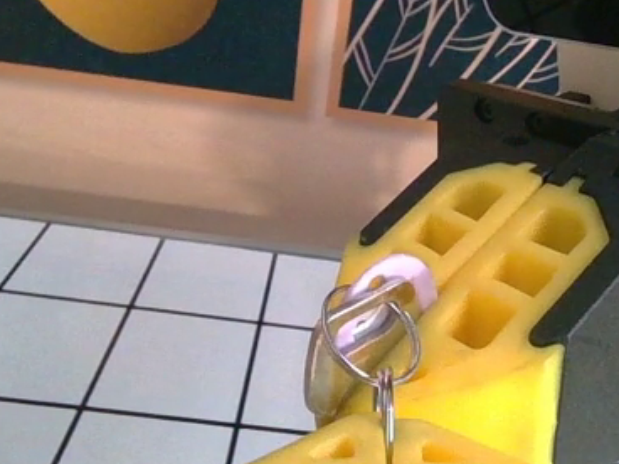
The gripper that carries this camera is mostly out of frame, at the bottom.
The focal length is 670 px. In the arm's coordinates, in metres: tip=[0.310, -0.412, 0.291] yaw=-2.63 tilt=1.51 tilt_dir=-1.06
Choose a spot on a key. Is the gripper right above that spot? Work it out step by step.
Key: pixel (396, 283)
Going straight down, the gripper lands: below the image
Offset right in the image ≈ 0.001 m
Offset up in the image ≈ 0.033 m
Image right, in the arm's axes = (cos(yaw), sin(yaw)) = (cos(-2.63), sin(-2.63)) = (-0.872, -0.490)
Image up, in the arm's axes = (-sin(yaw), cos(yaw)) = (0.490, -0.872)
Move = offset right × image right + offset up × image up = 0.001 × (-0.872, -0.490) + 0.033 × (0.490, -0.872) = (0.015, -0.029) m
New position = tip + move = (0.310, -0.412) + (0.015, -0.029) = (0.325, -0.441) m
Length of the move = √(0.015² + (-0.029)²) = 0.033 m
Lined up (within 0.02 m)? 0.033 ≥ 0.02, so no
